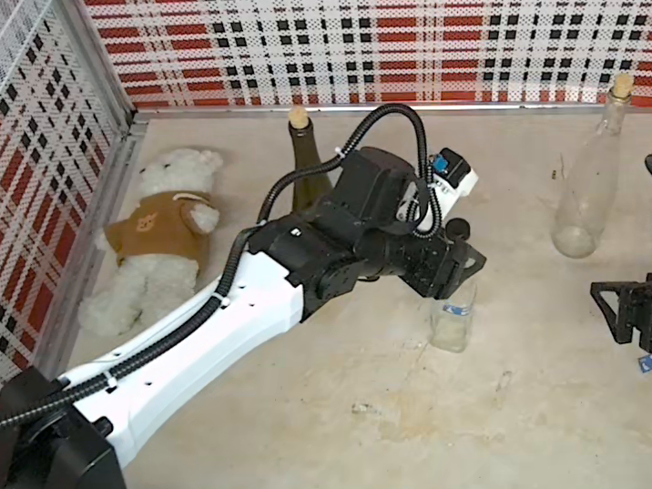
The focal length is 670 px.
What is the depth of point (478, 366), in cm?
92.7
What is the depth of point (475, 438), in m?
0.86
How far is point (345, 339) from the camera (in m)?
0.95
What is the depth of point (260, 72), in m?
1.23
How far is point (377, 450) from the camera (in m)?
0.86
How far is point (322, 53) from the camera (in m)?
1.20
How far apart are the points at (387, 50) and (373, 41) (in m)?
0.03
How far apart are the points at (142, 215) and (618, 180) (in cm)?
69.5
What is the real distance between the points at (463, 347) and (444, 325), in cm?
4.0
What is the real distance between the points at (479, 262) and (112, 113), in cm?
82.4
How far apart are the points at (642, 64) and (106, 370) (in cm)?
105.0
